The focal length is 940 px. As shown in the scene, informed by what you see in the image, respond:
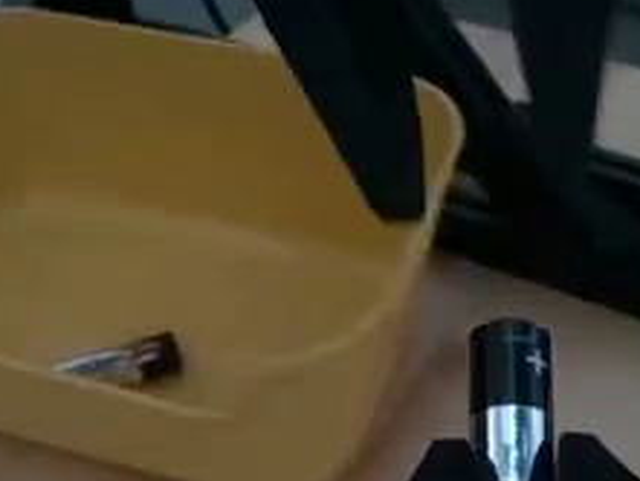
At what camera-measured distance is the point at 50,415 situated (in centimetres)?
28.2

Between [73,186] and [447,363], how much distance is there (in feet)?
0.558

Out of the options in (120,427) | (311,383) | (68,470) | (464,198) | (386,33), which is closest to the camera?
(386,33)

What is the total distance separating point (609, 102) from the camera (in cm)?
46.3

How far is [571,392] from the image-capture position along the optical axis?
0.322 m

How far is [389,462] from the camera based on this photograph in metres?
0.300

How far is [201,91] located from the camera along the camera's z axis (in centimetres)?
35.8

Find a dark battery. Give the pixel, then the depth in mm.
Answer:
(511, 473), 94 mm

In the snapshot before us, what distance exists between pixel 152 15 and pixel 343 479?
0.800ft

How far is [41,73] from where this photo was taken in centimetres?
37.2

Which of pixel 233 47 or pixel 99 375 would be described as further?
pixel 233 47

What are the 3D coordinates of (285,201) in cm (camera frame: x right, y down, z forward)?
(-1.2, -1.4, 36.9)

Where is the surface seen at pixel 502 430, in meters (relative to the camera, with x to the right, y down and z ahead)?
(0.020, 0.021, 0.101)

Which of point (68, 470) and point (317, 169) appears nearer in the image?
point (68, 470)

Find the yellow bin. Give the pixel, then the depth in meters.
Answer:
(50, 227), 0.392 meters

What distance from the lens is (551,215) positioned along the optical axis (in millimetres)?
350

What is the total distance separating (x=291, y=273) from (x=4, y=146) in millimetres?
123

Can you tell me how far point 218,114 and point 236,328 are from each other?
8.0 centimetres

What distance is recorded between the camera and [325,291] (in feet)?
1.181
